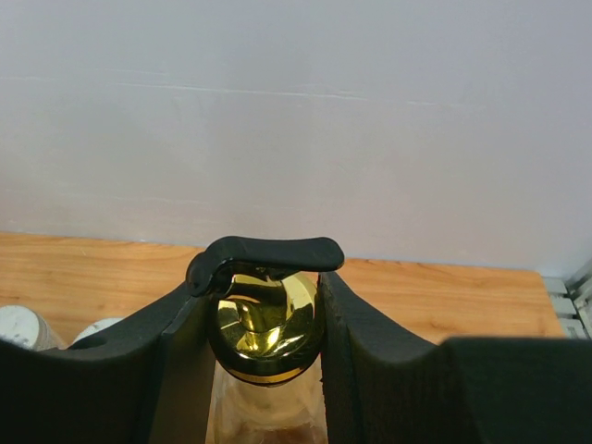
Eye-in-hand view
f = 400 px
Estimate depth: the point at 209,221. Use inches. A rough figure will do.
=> 19
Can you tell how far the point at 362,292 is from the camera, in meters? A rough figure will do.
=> 0.49
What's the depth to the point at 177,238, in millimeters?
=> 516
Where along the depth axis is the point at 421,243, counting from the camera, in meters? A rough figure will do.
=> 0.50
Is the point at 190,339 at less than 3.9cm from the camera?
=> no
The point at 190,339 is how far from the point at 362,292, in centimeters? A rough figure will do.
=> 42
